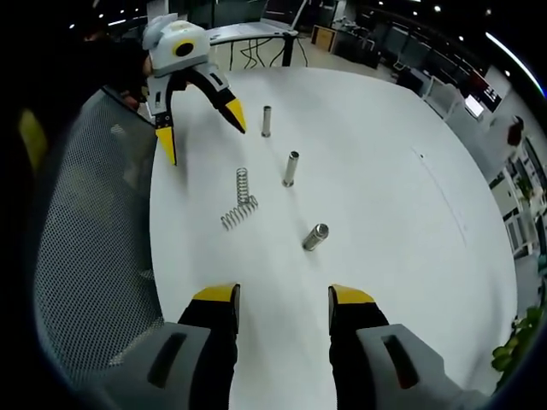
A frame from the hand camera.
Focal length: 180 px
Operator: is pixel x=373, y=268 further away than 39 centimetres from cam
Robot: no
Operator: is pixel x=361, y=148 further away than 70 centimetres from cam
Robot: no
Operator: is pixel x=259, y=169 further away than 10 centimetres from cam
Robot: yes
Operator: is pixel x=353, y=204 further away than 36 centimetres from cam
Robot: no
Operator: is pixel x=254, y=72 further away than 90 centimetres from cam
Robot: no
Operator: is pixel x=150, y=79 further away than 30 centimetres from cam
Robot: no
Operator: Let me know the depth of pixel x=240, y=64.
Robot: 76.1 centimetres
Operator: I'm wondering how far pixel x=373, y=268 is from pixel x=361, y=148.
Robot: 23.0 centimetres
